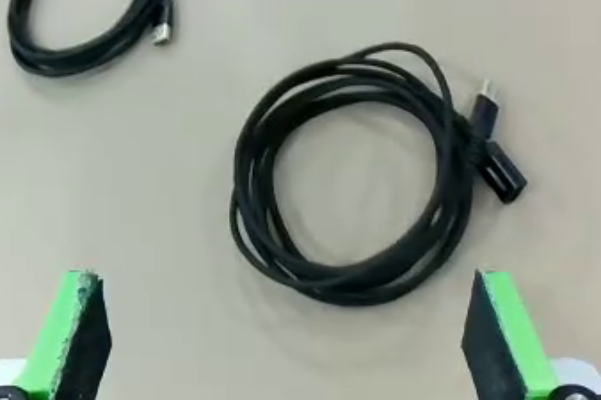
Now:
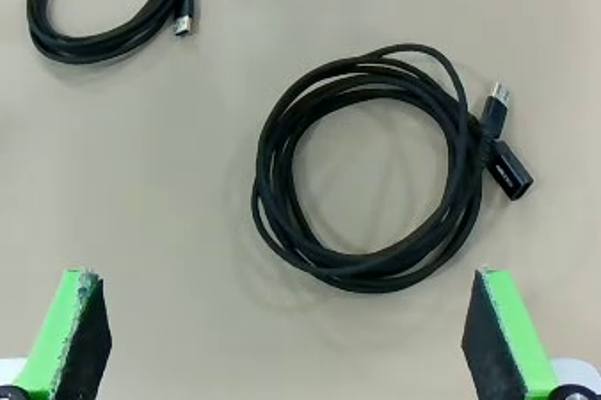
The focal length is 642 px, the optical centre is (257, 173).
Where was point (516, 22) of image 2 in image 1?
[506, 16]
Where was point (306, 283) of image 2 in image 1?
[288, 297]
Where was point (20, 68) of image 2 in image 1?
[2, 82]
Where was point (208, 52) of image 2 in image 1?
[188, 60]
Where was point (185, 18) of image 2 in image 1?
[164, 26]
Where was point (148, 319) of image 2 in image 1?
[127, 336]
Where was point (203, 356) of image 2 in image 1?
[183, 375]
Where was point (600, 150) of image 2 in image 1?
[598, 148]
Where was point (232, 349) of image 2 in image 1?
[212, 367]
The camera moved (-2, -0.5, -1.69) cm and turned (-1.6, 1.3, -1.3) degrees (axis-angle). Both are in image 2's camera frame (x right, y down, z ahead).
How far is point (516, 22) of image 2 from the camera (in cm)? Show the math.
Match in image 1: (506, 16)
Lens distortion: too large to triangulate
Estimated depth: about 37.3 cm
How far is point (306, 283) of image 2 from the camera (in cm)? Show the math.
Match in image 1: (288, 297)
Lens distortion: small
Corrected for the turn = (288, 297) rotated by (1.6, -1.3, 1.3) degrees = (271, 279)
Shift in x = 271 - 306 = -35 px
Pixels from centre = 271 - 257 = 14 px
Depth = (focal length * move right - pixels from centre * move ahead) / shift = (642 * (-2) - 14 * (-1.69)) / (-35) = (-1284 - (-23.66)) / (-35) = -1260.34 / (-35) = 36.0 cm
